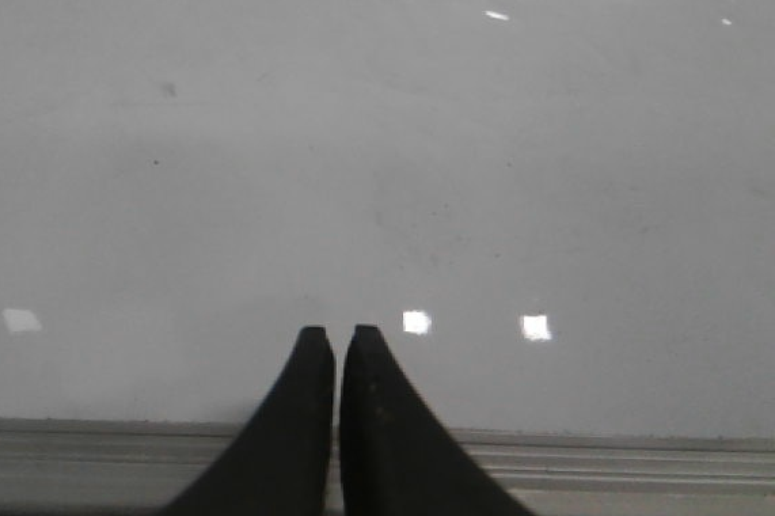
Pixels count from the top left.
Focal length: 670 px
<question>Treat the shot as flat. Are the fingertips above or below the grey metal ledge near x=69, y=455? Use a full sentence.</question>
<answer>The fingertips appear above the grey metal ledge near x=69, y=455 in the shot.</answer>
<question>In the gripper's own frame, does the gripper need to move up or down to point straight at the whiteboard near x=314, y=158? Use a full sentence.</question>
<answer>In gripper coordinates, the vertical direction toward the whiteboard near x=314, y=158 is up.</answer>
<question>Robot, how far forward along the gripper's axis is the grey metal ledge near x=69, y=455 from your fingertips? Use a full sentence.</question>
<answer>To be level with the grey metal ledge near x=69, y=455, the gripper must still advance 0.017 metres.</answer>
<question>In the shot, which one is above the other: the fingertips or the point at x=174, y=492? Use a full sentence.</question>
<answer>The fingertips appear above the point at x=174, y=492 in the shot.</answer>
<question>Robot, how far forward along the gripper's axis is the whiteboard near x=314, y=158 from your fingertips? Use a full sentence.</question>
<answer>To be level with the whiteboard near x=314, y=158, the gripper must still advance 0.052 metres.</answer>
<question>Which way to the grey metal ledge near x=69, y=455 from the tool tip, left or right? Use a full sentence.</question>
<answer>Horizontally, the grey metal ledge near x=69, y=455 is offset from the gripper to the left.</answer>
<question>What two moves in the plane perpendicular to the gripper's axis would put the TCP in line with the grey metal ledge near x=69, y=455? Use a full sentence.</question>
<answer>In the gripper frame, pointing the fingers straight at the grey metal ledge near x=69, y=455 calls for a shift of 0.057 metres to the left and 0.032 metres down.</answer>
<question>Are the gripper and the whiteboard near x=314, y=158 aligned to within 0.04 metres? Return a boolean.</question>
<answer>true</answer>
